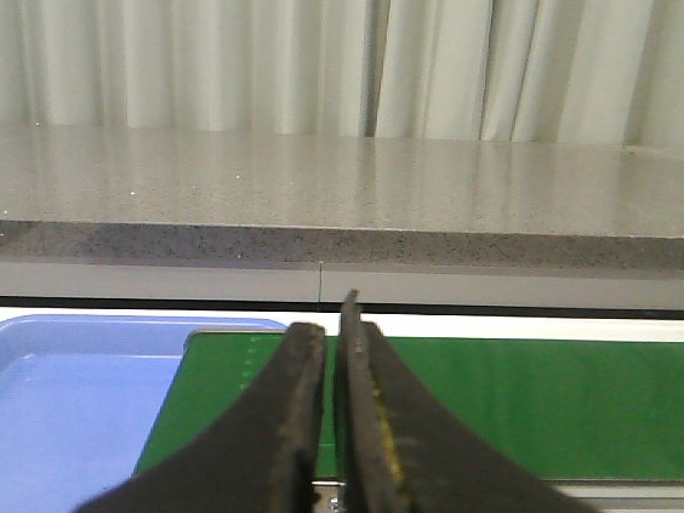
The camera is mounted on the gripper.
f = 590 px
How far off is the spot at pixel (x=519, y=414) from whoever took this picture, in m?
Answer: around 0.367 meters
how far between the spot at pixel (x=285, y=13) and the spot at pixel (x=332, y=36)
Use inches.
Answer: around 4.0 inches
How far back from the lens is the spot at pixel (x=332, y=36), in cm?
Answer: around 113.3 centimeters
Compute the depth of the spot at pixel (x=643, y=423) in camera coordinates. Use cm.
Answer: around 36.3 centimeters
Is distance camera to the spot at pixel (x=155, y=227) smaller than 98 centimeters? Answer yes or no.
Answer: yes
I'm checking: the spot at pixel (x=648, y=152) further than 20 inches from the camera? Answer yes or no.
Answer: yes
